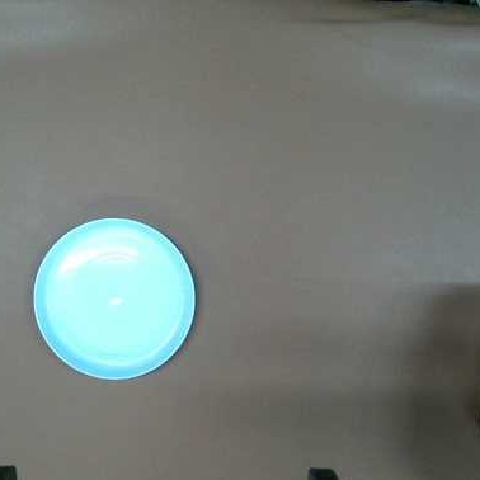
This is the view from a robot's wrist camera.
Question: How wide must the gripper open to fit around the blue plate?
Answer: 18.6 cm

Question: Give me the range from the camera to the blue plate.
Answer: 57.9 cm

